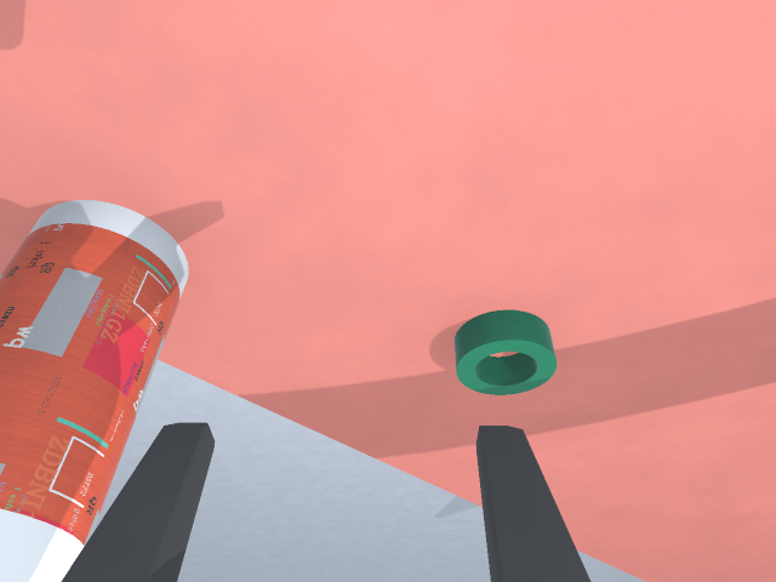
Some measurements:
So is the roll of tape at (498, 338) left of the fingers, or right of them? Right.
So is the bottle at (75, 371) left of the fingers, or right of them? Left.
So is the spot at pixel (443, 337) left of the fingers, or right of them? Right.
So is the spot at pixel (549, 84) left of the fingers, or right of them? Right.
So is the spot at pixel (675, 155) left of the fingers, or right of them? Right.
